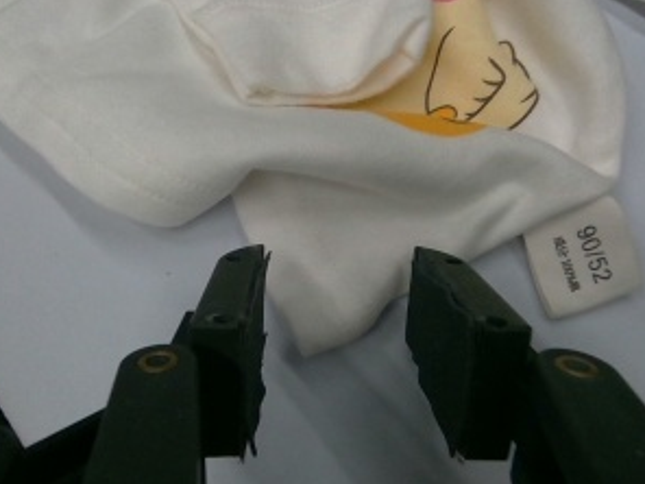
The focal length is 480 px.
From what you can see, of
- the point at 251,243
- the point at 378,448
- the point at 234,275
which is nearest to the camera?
the point at 234,275

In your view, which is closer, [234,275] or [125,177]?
[234,275]

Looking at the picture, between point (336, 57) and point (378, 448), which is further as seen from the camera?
point (336, 57)

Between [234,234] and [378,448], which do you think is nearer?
[378,448]

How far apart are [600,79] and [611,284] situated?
5.7 centimetres

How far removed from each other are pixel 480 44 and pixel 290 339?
0.10 m

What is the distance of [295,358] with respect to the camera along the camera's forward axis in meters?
0.11

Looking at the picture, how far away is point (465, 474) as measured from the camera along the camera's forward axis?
102 millimetres

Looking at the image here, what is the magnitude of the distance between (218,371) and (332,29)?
113mm

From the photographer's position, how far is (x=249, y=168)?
0.12 meters

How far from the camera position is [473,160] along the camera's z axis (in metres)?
0.12

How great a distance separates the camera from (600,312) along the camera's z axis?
0.373 feet

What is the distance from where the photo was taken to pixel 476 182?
120 millimetres

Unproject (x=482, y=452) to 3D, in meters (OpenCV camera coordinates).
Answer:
(0.024, 0.032, 0.072)

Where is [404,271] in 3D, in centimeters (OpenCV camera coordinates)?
(2.0, 0.7, 12.0)

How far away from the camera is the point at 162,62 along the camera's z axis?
144 millimetres

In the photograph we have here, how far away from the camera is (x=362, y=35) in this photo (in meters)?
0.14

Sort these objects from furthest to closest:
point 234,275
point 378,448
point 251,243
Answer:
1. point 251,243
2. point 378,448
3. point 234,275

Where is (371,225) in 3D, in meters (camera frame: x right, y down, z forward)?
(0.012, -0.004, 0.124)

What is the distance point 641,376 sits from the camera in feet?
0.35

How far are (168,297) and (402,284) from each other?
6.0 centimetres

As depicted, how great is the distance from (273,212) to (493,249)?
5.7 centimetres

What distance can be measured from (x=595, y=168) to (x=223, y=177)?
0.10 meters
